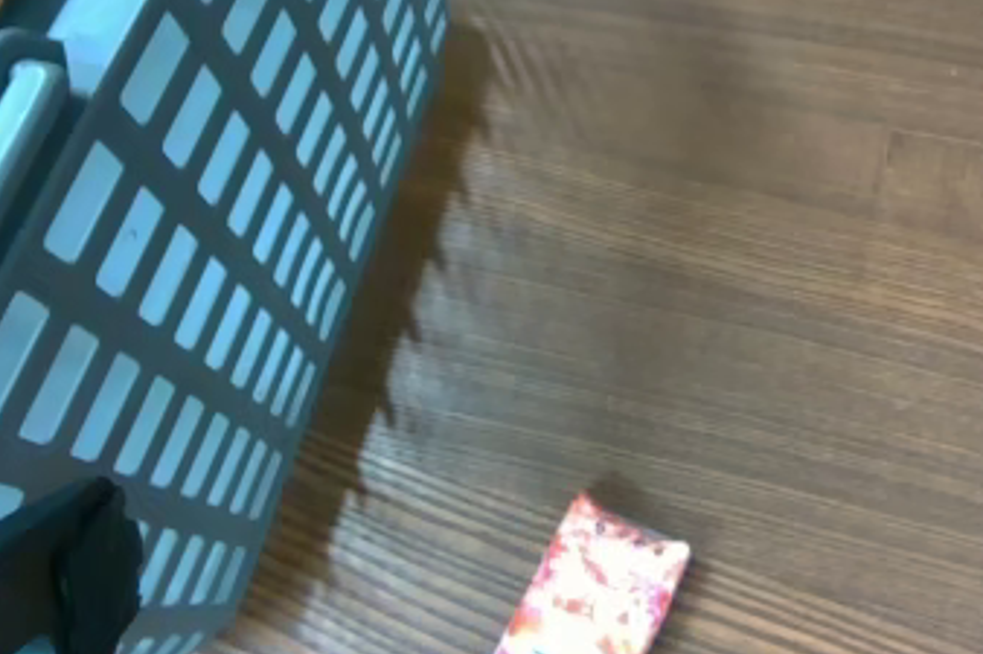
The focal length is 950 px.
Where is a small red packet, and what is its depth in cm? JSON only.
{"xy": [597, 597], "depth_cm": 35.1}
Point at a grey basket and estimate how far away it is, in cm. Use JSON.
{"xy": [126, 158], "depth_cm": 21.5}
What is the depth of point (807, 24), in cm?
50.4
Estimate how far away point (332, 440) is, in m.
0.415
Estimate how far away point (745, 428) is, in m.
0.410
